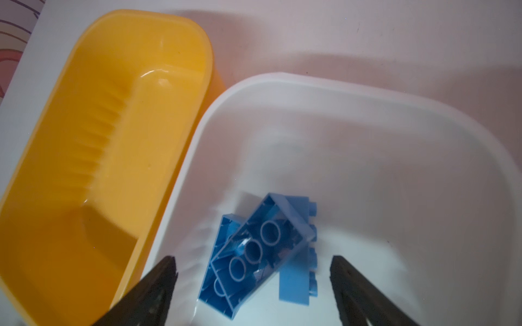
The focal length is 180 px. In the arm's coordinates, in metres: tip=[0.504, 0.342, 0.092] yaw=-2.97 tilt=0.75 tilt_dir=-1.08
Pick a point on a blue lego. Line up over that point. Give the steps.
Blue lego: pixel (274, 234)
Where the gripper would land: (262, 253)
Error right in the picture ~ 0.009 m
Error up in the picture ~ 0.012 m
Picture right, in the arm's axes = (cos(yaw), sin(yaw)) = (cos(-2.97), sin(-2.97)) = (-0.985, -0.171)
Picture up, in the arm's axes = (-sin(yaw), cos(yaw)) = (0.171, -0.985)
Move = error right * picture right + error up * picture up = 0.009 * (-0.985, -0.171) + 0.012 * (0.171, -0.985) = (-0.007, -0.013) m
Target = tip + move = (0.504, 0.342) + (-0.007, -0.013) = (0.497, 0.329) m
Distance to move = sqrt((-0.007)**2 + (-0.013)**2) = 0.015 m
Lined up before moving (within 0.02 m)? 0.015 < 0.02, so yes
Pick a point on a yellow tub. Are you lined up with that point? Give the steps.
Yellow tub: pixel (138, 85)
Where the gripper would land: (262, 253)
Error right in the picture ~ -0.159 m
Error up in the picture ~ 0.170 m
Picture right, in the arm's axes = (cos(yaw), sin(yaw)) = (cos(-2.97), sin(-2.97)) = (-0.985, -0.171)
Picture up, in the arm's axes = (-sin(yaw), cos(yaw)) = (0.171, -0.985)
Move = error right * picture right + error up * picture up = -0.159 * (-0.985, -0.171) + 0.170 * (0.171, -0.985) = (0.186, -0.140) m
Target = tip + move = (0.504, 0.342) + (0.186, -0.140) = (0.690, 0.202) m
Distance to move = sqrt(0.186**2 + (-0.140)**2) = 0.233 m
Lined up (within 0.02 m)? 0.233 >= 0.02, so no
